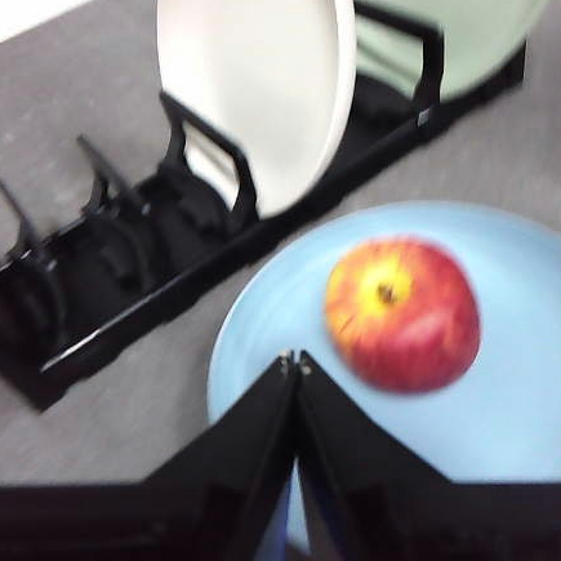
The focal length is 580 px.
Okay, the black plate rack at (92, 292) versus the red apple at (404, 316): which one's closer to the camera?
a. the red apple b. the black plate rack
a. the red apple

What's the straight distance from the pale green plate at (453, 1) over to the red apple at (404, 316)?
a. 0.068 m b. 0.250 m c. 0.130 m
b. 0.250 m

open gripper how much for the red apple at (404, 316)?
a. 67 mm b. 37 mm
a. 67 mm

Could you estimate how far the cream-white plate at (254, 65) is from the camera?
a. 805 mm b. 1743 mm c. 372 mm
c. 372 mm

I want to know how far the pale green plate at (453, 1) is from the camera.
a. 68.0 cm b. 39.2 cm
b. 39.2 cm

